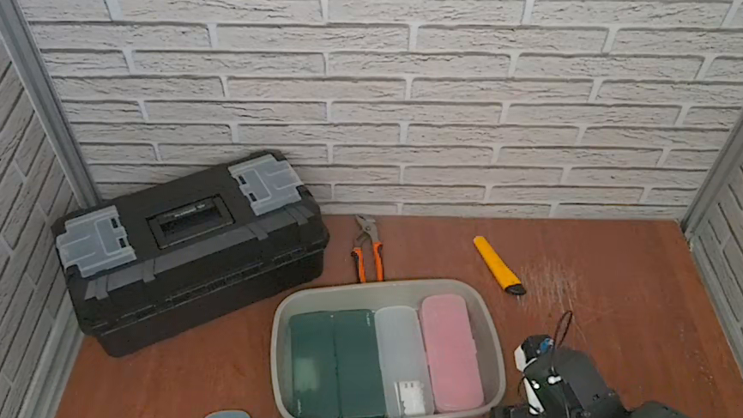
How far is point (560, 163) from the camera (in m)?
1.17
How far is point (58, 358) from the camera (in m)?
1.09
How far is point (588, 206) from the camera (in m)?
1.25
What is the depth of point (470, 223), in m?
1.24
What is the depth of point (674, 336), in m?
1.07
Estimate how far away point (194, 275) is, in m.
0.96
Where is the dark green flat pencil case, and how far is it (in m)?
(359, 379), 0.979 m
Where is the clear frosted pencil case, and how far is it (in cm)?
(402, 377), 99.9 cm
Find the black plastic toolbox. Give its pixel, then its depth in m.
(148, 270), 0.930 m
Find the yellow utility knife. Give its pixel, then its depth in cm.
(504, 276), 114.2 cm
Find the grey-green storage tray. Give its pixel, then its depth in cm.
(343, 354), 101.0 cm
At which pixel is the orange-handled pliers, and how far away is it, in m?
(367, 237), 1.199 m
